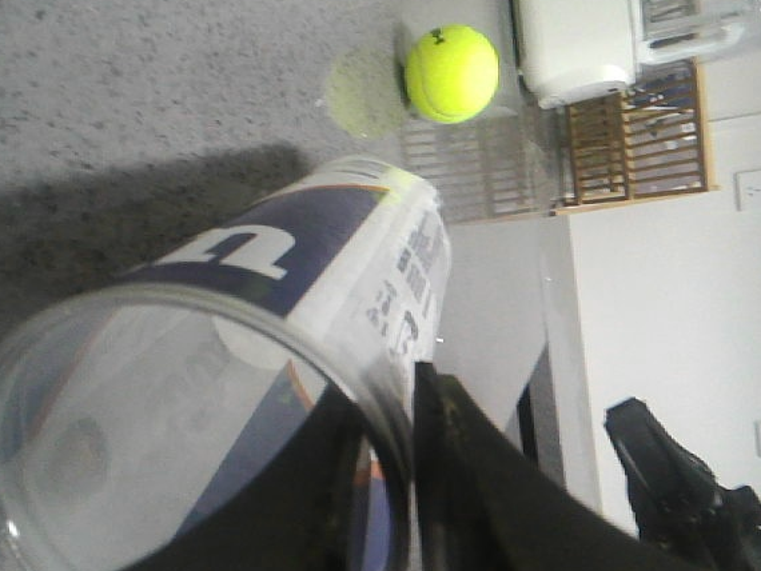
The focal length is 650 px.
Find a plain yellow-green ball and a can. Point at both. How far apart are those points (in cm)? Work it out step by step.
Plain yellow-green ball: at (453, 63), depth ≈ 43.3 cm
Can: at (136, 403), depth ≈ 15.9 cm
Offset across the image ≈ 19.8 cm
Depth offset = 43.3 - 15.9 = 27.4 cm
Distance = √(offset across the image² + depth offset²) = √(19.8² + 27.4²) = 33.8 cm
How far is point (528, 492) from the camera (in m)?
0.079
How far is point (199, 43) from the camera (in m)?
0.237
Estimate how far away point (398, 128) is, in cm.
43.2
